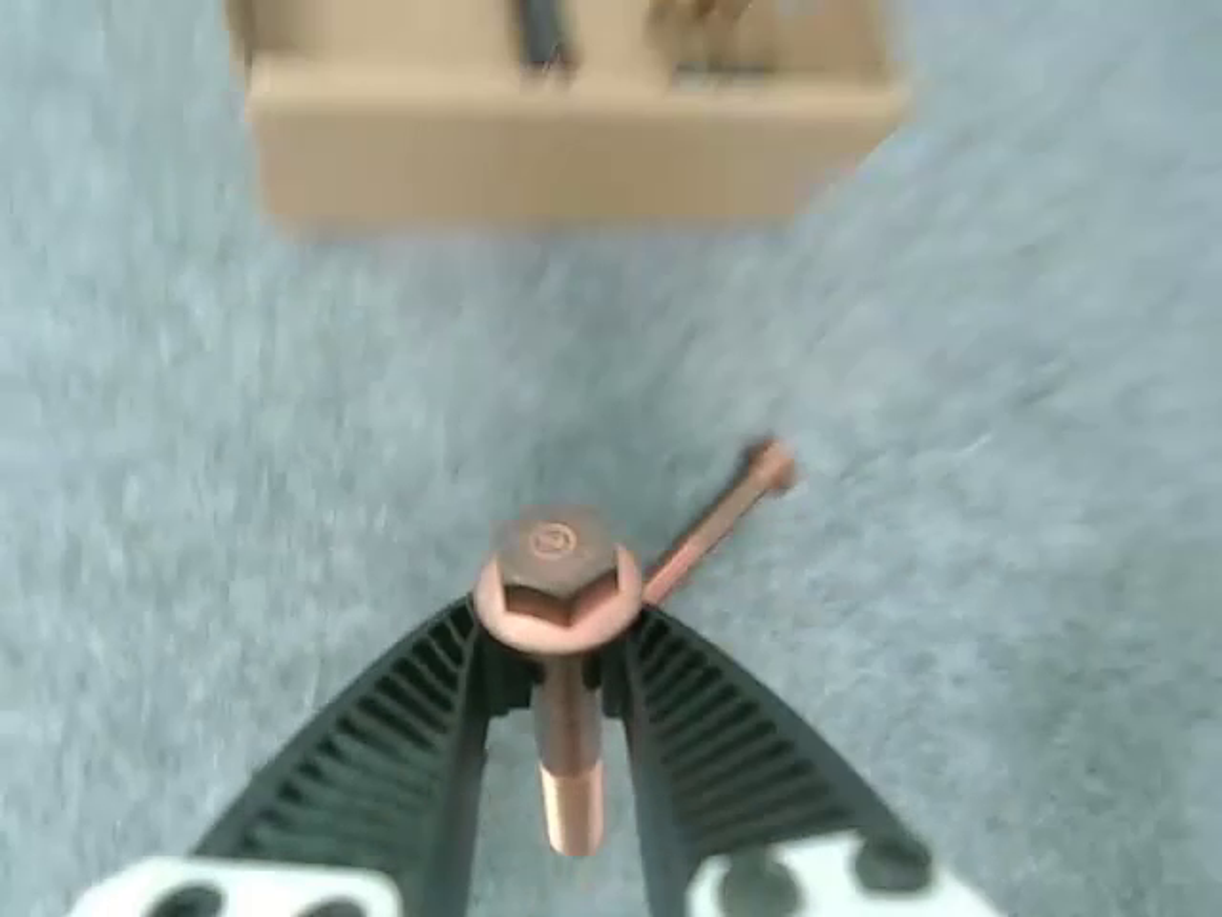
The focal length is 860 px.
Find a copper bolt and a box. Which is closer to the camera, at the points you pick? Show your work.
Copper bolt: pixel (770, 472), depth ≈ 28.4 cm
Box: pixel (396, 113), depth ≈ 21.6 cm
Depths: 21.6 < 28.4
Closer: box
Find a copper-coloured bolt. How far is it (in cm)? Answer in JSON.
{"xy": [558, 591], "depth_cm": 10.7}
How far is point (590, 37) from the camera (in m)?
0.31
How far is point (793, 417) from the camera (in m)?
0.31
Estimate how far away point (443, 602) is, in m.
0.26
